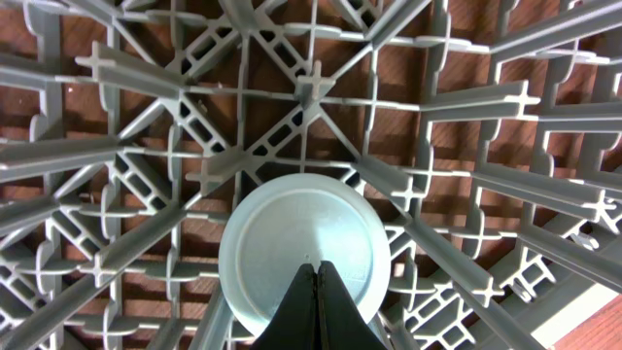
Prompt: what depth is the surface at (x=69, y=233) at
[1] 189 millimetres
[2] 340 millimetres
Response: 1

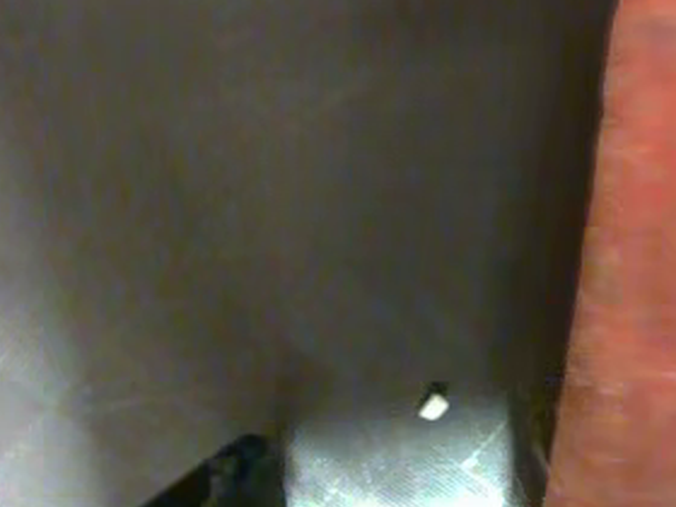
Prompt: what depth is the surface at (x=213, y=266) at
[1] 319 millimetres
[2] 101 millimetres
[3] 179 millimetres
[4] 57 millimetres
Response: 2

